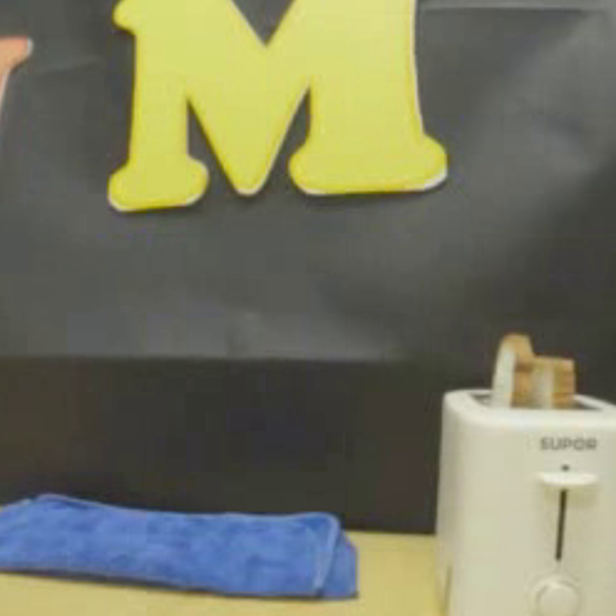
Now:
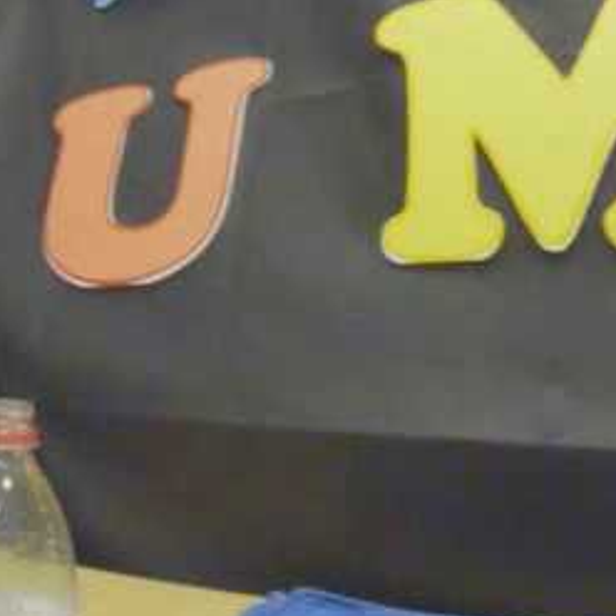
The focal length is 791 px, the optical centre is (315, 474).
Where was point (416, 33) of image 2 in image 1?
[146, 12]
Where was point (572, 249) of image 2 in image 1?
[263, 192]
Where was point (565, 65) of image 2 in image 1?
[266, 35]
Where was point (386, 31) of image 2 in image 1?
[122, 11]
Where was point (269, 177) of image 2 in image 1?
[22, 141]
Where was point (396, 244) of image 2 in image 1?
[119, 194]
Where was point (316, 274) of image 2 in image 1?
[56, 223]
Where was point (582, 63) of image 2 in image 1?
[281, 32]
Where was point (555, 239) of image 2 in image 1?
[248, 184]
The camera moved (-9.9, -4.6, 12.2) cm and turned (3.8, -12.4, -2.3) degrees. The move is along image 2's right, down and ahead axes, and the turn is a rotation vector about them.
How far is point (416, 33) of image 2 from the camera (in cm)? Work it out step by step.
Match in image 1: (146, 12)
Lens distortion: too large to triangulate
Depth ≈ 67.2 cm
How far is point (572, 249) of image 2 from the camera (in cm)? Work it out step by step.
Match in image 1: (263, 192)
Lens distortion: too large to triangulate
Depth ≈ 62.2 cm
